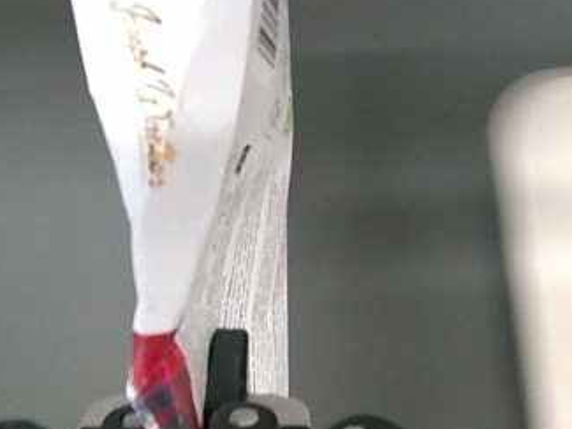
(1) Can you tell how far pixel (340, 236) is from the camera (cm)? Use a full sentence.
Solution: Pixel (340, 236) lies at roughly 37.2 centimetres from the camera.
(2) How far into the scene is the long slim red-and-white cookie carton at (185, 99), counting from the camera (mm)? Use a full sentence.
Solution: The camera is separated from the long slim red-and-white cookie carton at (185, 99) by 105 millimetres.
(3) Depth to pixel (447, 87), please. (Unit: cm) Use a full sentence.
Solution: The depth of pixel (447, 87) is 36.7 centimetres.
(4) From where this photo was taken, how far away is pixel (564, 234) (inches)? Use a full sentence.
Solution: Relative to the camera, pixel (564, 234) sits at a depth of 15.0 inches.
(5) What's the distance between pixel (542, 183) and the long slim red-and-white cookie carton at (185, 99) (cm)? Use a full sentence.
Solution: The Euclidean distance from pixel (542, 183) to the long slim red-and-white cookie carton at (185, 99) measures 31.3 centimetres.
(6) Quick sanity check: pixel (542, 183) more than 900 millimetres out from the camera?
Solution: No.
